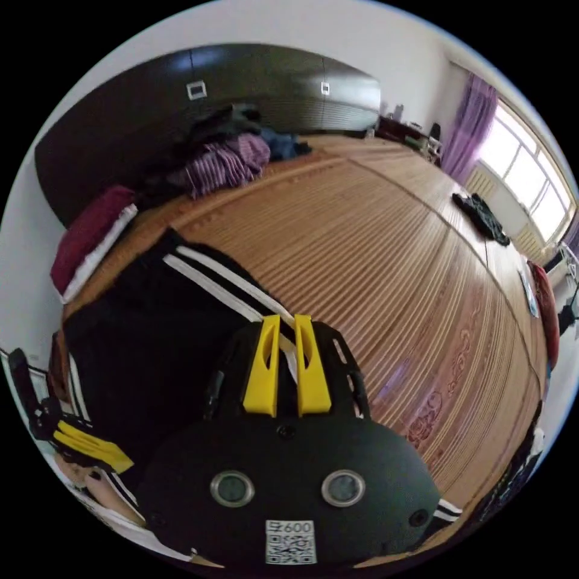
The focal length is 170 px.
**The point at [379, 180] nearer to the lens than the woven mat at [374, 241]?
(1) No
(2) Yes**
1

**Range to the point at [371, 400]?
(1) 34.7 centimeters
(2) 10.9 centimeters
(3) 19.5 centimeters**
3

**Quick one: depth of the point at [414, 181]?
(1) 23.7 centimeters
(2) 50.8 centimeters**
2

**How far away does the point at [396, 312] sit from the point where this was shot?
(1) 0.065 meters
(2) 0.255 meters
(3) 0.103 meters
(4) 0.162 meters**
2

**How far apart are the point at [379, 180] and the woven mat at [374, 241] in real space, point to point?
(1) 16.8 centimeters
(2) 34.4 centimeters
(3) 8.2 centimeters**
2

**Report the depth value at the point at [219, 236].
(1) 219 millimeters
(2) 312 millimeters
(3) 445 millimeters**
2

